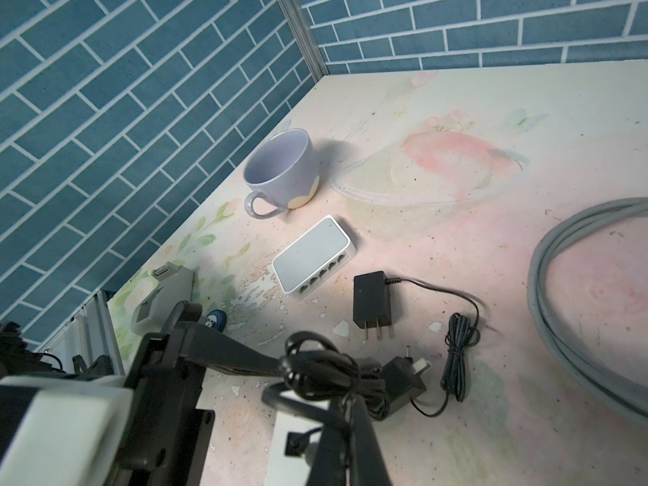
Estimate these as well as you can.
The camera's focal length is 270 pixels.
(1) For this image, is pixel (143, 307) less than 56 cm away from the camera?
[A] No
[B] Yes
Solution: [B]
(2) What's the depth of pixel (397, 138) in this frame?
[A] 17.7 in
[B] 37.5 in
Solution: [A]
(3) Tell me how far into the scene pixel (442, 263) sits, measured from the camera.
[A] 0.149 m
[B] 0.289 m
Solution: [B]
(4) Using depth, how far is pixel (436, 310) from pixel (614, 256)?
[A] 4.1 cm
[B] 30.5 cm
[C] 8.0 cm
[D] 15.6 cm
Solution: [D]
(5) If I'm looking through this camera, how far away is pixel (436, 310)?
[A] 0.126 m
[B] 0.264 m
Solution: [B]
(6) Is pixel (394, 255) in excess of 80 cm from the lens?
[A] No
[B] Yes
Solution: [A]
